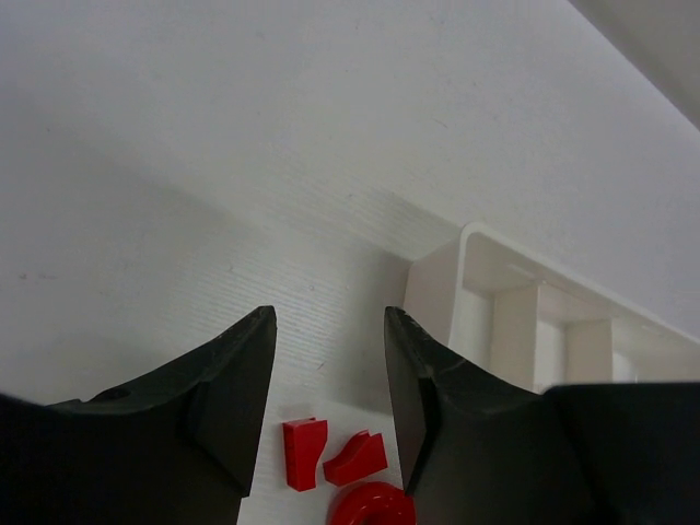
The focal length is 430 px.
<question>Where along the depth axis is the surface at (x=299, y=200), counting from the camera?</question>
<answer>The surface at (x=299, y=200) sits about 25.9 cm away.</answer>
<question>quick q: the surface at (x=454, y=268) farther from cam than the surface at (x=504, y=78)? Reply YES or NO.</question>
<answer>NO</answer>
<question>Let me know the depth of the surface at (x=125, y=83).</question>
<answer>Roughly 22.2 cm.</answer>
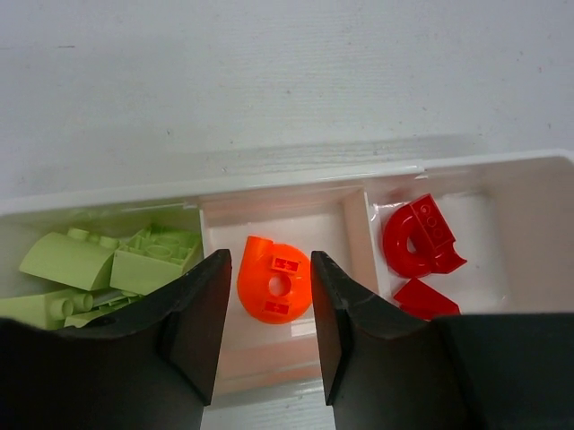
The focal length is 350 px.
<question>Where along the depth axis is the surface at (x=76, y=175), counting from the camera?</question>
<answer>The surface at (x=76, y=175) sits about 20.6 cm away.</answer>
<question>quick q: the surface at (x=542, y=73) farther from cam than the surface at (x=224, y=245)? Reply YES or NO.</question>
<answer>YES</answer>
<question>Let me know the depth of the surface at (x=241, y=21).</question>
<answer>Roughly 23.3 cm.</answer>
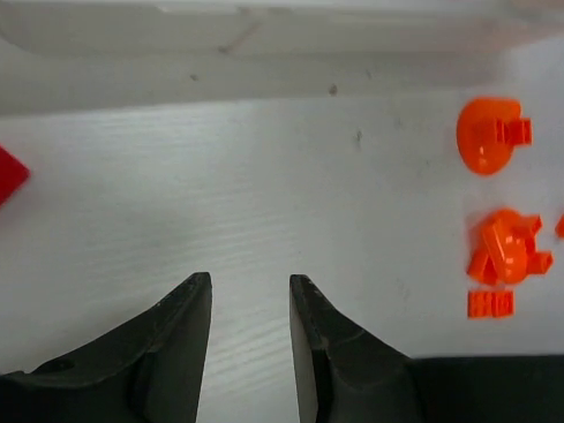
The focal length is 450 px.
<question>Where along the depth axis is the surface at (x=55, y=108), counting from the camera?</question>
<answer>The surface at (x=55, y=108) sits about 16.8 cm away.</answer>
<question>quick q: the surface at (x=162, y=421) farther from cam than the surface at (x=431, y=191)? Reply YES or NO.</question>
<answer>NO</answer>
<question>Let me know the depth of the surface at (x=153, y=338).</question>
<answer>Roughly 8.9 cm.</answer>
